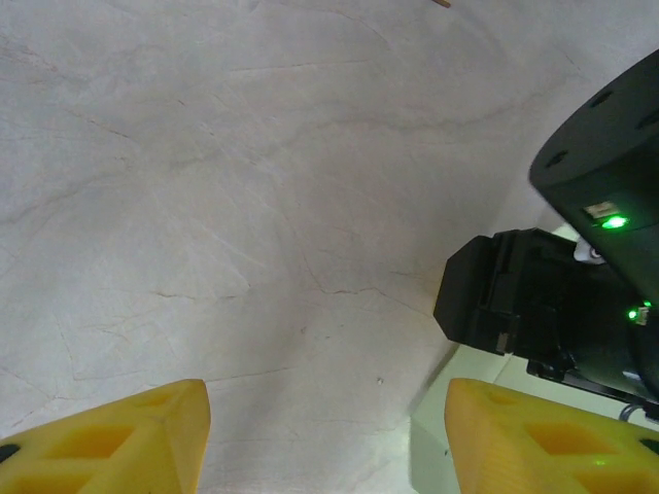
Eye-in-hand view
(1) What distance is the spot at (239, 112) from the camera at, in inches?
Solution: 10.5 in
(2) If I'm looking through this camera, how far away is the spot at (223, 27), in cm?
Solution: 27.3 cm
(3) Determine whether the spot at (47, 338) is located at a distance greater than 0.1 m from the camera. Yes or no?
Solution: Yes
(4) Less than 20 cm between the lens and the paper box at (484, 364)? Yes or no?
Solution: No
